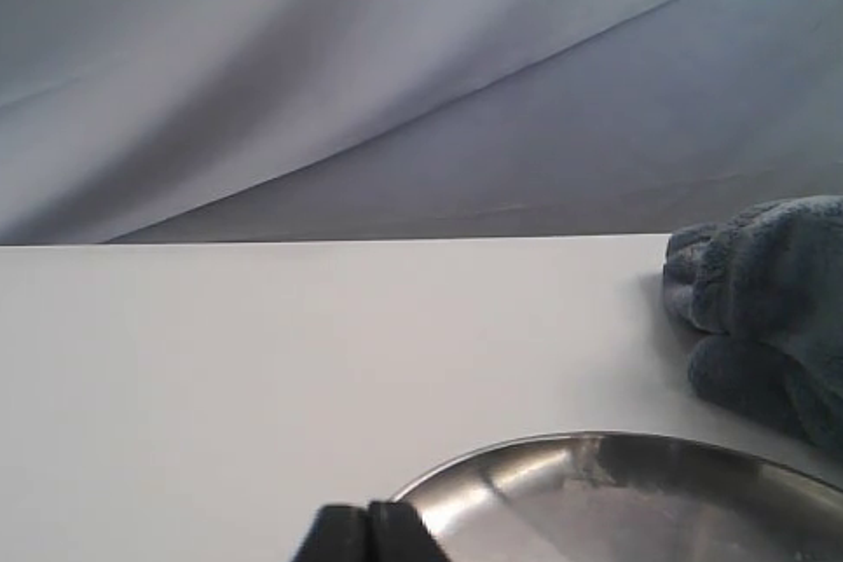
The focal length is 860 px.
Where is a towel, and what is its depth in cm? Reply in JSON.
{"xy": [801, 288], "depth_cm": 40.6}
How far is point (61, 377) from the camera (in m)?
0.49
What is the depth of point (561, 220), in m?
1.07
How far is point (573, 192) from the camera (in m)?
1.05
